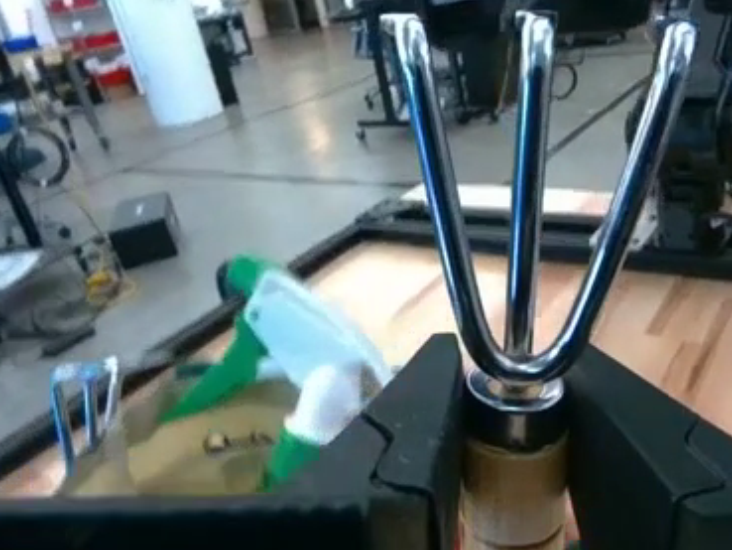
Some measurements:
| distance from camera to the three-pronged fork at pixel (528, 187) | 3.4 in |
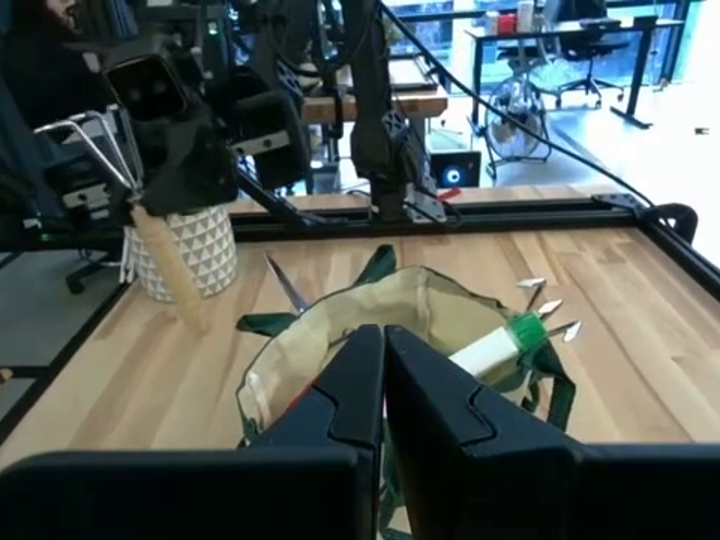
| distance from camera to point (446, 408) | 2.7 in |
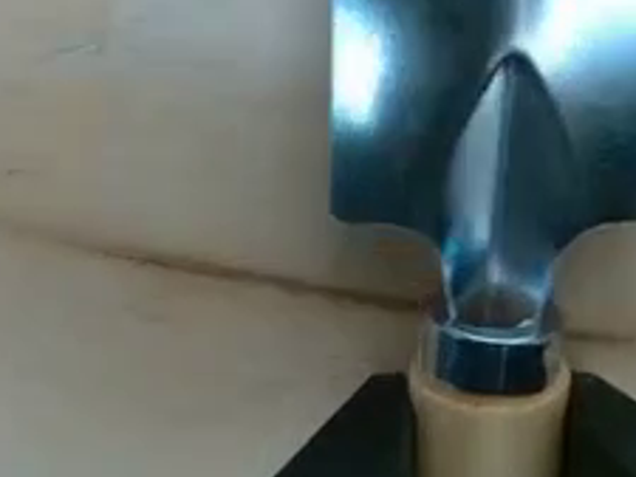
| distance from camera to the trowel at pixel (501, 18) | 3.3 in |
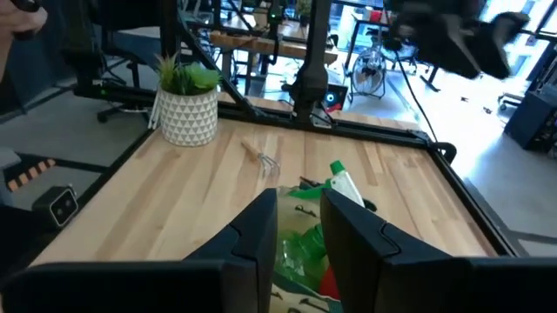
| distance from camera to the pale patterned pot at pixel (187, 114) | 24.0 in |
